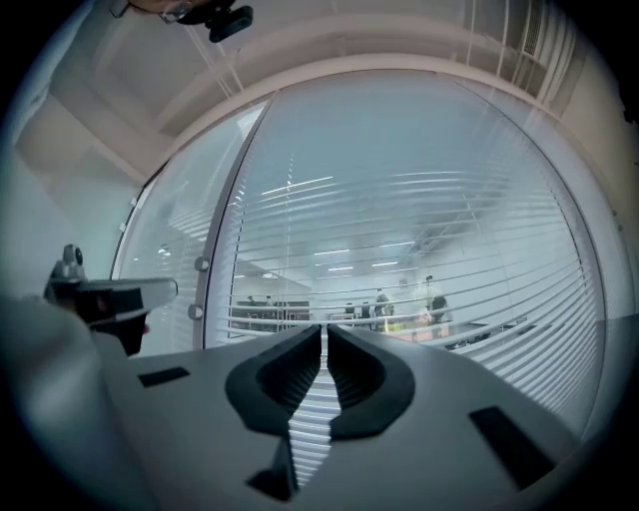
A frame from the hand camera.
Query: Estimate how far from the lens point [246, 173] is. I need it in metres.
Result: approximately 0.382m
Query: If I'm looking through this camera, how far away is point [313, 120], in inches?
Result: approximately 16.3in
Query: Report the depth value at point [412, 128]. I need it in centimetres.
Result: approximately 30.3cm
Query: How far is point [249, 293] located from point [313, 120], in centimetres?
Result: approximately 56.1cm
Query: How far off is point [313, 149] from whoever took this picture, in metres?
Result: approximately 0.353m
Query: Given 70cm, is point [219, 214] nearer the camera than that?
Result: yes
